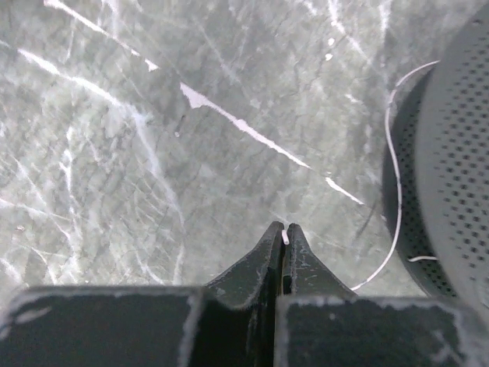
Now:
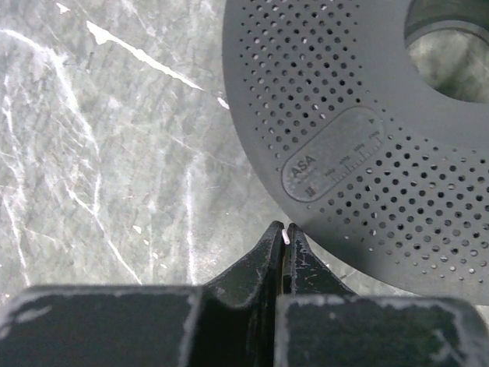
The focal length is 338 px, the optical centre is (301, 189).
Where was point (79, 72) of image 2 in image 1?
[165, 133]
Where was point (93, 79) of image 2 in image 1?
[182, 144]
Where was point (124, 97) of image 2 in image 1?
[220, 166]
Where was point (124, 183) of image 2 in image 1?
[214, 259]
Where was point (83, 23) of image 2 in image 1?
[176, 84]
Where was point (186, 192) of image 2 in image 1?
hidden
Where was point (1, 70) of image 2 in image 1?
[64, 121]
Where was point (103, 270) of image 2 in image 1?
hidden
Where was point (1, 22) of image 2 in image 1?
[70, 69]
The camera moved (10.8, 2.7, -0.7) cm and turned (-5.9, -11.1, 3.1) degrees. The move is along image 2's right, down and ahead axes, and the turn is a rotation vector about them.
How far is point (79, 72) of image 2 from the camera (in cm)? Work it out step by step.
In image 1: (165, 133)
Lens distortion: small
Corrected for the turn = (165, 133) rotated by (5.9, 11.1, -3.1) degrees = (231, 106)
Disparity in x = 231 - 79 = 152 px
Pixels from centre = 231 - 301 = -70 px
Depth = (focal length · move right - pixels from centre · move ahead) / disparity = (338 · 10.8 - (-70) · (-0.7)) / 152 = (3650.4 - 49) / 152 = 3601.4 / 152 = 23.7 cm
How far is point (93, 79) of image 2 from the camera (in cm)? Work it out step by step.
In image 1: (182, 144)
Lens distortion: small
Corrected for the turn = (182, 144) rotated by (5.9, 11.1, -3.1) degrees = (247, 116)
Disparity in x = 247 - 93 = 154 px
Pixels from centre = 247 - 301 = -54 px
Depth = (focal length · move right - pixels from centre · move ahead) / disparity = (338 · 10.8 - (-54) · (-0.7)) / 154 = (3650.4 - 37.8) / 154 = 3612.6 / 154 = 23.5 cm
